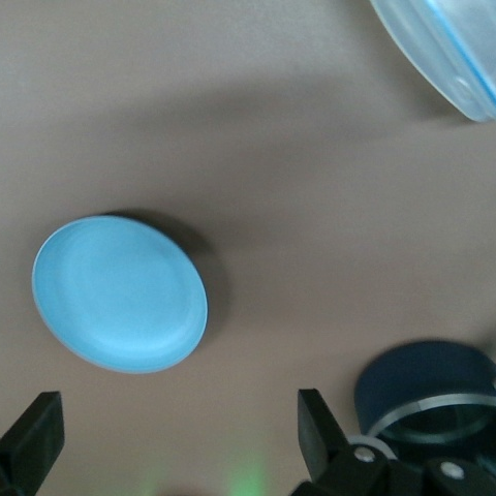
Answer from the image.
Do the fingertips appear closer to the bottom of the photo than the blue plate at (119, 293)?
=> Yes.
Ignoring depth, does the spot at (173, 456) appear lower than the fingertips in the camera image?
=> Yes.
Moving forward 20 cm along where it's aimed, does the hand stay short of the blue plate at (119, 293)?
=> Yes.
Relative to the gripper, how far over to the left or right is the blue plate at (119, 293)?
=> Left 8.9 cm.
